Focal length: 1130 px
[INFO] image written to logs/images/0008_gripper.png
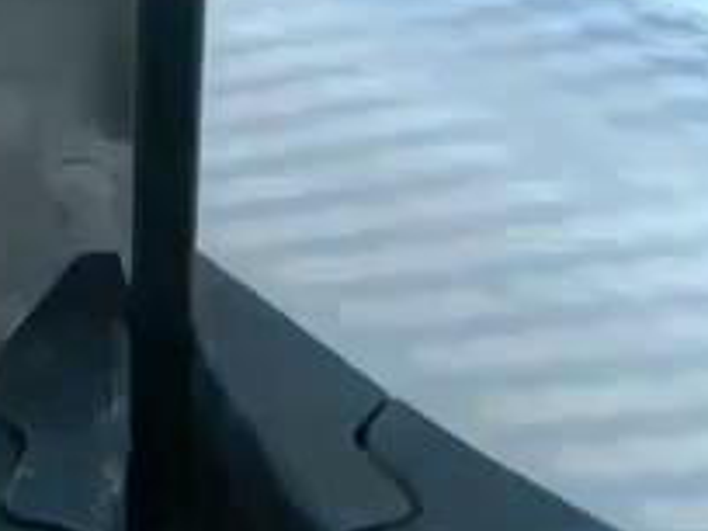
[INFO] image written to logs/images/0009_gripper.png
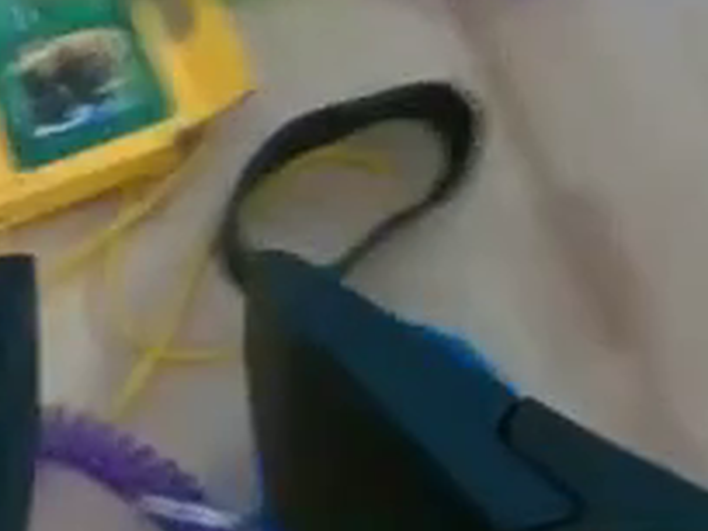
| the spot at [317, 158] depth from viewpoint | 23.1 cm |
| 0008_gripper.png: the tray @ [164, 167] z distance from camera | 8.8 cm |
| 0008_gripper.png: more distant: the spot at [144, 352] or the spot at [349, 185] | the spot at [349, 185] |
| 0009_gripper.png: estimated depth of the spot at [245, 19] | 24.0 cm |
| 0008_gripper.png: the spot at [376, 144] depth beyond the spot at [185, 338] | 32.2 cm |
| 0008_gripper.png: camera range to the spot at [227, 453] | 8.1 cm |
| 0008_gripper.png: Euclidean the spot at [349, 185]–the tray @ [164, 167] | 32.0 cm |
